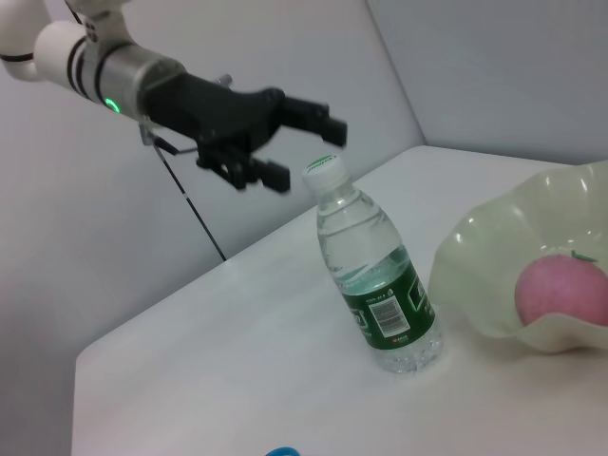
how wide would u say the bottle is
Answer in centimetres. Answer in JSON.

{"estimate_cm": 5.8}

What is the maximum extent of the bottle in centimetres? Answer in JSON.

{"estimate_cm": 18.1}

